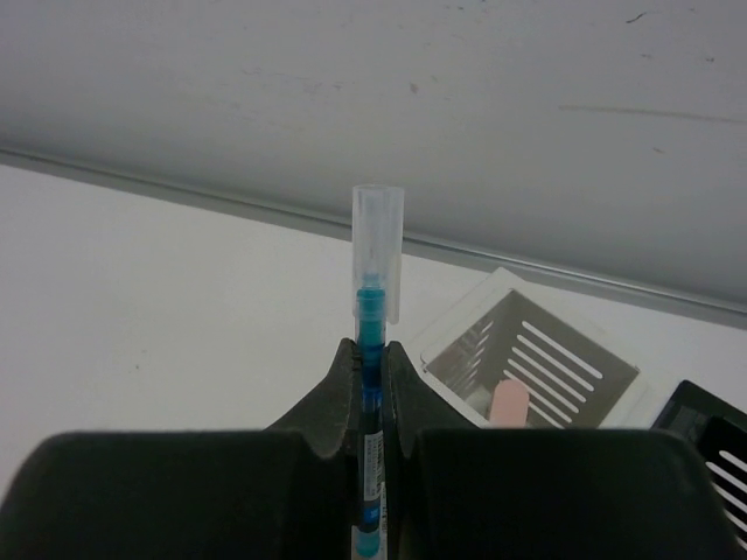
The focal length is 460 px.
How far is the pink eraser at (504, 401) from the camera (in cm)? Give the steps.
Actual size ~ 2.1 cm
Edge pixels: (492, 400), (528, 405)
Size in the image = sqrt((528 - 492)**2 + (405 - 400)**2) = 36 px
Distance = focal length * actual size / size in the image = 460 * 2.1 / 36 = 26.8 cm
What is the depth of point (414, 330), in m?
0.40
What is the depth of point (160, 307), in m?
0.42
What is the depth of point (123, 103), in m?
0.54
